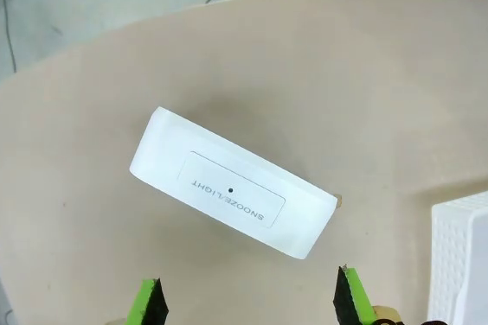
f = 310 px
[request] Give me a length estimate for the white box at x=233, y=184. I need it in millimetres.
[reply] 132 millimetres
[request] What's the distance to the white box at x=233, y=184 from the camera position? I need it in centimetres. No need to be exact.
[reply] 19 centimetres
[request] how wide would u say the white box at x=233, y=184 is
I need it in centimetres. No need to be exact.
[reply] 5 centimetres
